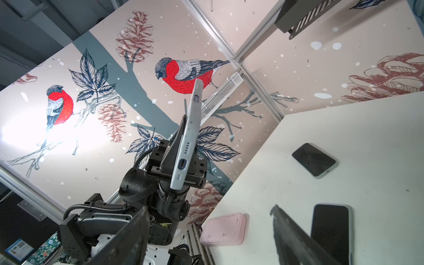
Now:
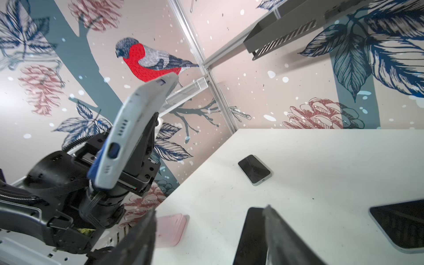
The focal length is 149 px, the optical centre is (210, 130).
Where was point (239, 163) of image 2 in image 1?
[293, 154]
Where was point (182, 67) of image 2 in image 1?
[214, 69]
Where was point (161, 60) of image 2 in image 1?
[193, 69]
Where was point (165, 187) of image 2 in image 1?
[220, 186]
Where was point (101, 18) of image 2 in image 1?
[139, 50]
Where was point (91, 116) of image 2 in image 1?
[148, 135]
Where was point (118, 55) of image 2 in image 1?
[158, 77]
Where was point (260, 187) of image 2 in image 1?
[325, 179]
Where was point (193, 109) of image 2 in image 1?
[232, 107]
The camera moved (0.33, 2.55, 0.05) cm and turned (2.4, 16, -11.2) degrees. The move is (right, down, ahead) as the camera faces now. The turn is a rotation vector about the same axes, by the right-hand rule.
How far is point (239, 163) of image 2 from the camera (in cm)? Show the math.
Match in image 1: (293, 154)
Lens distortion: small
Corrected for the turn = (293, 154) rotated by (-2.4, -16, 11.2) degrees = (239, 168)
Shift in y = 168 - 163 = 5 px, too small to triangulate
Estimated depth ≈ 61.7 cm
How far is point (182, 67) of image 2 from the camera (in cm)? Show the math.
Match in image 1: (214, 69)
Lens distortion: small, but non-square pixels can throw off triangulation
Estimated depth ≈ 80.3 cm
